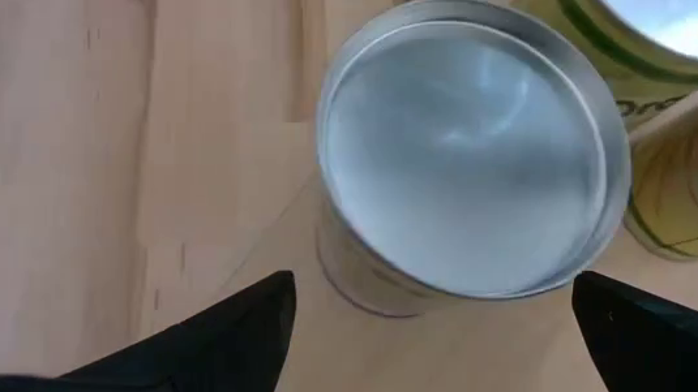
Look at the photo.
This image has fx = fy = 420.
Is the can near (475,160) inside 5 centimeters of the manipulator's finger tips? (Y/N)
Y

